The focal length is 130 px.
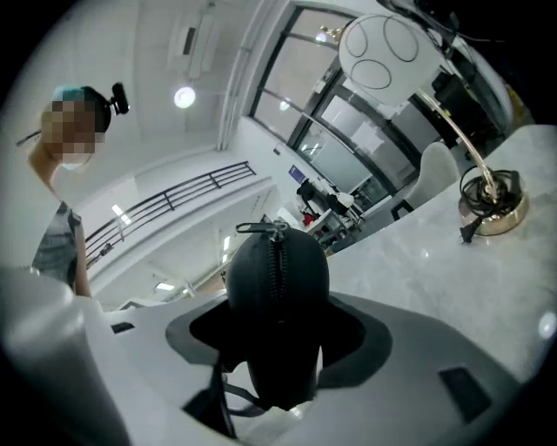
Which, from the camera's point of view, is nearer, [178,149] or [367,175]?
[367,175]

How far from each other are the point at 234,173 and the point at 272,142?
141.9cm

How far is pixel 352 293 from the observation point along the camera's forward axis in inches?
11.44

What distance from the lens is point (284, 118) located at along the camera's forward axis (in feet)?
9.374

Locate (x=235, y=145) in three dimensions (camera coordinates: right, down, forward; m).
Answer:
(-1.419, -2.764, 3.922)

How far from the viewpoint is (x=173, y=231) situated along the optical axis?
7.125 feet

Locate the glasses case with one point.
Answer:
(277, 287)

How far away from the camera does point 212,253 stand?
485.3 centimetres

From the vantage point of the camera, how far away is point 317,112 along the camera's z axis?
2309mm

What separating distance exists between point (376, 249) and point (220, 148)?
512.5 cm

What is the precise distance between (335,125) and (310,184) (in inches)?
55.34

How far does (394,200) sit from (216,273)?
7.268 meters

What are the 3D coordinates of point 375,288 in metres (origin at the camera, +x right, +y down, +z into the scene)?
(0.218, 0.138, 0.237)

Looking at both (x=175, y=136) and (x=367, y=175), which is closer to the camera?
(x=367, y=175)

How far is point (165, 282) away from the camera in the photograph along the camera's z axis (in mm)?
3184

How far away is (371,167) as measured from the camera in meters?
2.251

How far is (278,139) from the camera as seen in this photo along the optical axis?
10.387ft
